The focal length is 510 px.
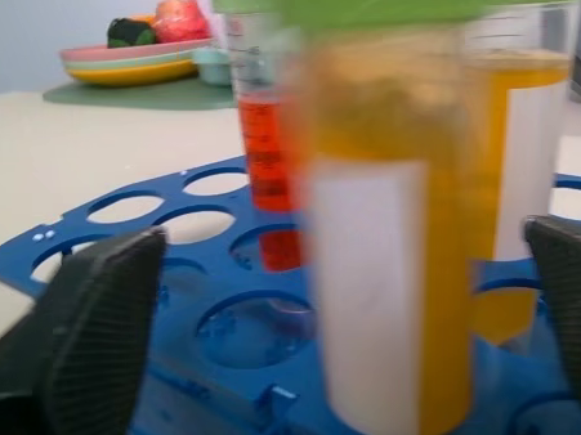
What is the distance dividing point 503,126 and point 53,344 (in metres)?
0.100

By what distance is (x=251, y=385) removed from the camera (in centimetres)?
9.8

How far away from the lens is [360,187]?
69 mm

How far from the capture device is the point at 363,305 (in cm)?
7.6

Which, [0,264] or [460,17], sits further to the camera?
[0,264]

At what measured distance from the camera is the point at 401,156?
6.6cm

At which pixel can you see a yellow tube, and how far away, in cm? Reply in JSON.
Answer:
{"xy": [384, 227], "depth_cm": 7.0}

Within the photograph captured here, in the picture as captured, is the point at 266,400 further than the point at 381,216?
Yes

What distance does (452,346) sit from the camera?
0.258 feet

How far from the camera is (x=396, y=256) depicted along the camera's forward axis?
71 mm

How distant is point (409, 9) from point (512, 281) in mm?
79

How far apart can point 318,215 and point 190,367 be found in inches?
1.88

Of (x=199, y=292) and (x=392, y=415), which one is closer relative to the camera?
(x=392, y=415)

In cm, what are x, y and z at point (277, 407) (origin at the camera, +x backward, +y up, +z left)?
(-9.5, -3.6, 0.2)

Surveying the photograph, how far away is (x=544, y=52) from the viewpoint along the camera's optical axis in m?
0.107

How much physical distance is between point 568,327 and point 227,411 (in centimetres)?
6.5

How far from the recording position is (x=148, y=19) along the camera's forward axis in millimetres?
664

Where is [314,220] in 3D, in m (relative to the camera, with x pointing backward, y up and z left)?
(-0.076, 0.000, -0.004)
